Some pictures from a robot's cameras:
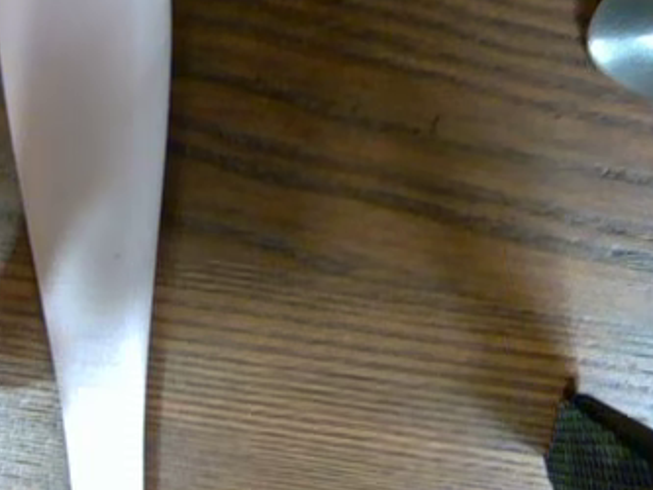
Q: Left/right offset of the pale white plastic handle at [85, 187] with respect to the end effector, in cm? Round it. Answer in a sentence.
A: The sideways correction needed to align the end effector with the pale white plastic handle at [85, 187] is 2 cm to the left.
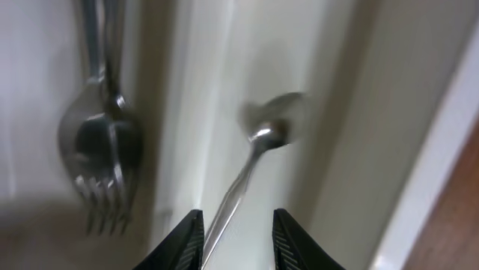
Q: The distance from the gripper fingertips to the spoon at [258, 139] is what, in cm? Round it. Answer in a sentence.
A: The separation between the fingertips and the spoon at [258, 139] measures 5 cm.
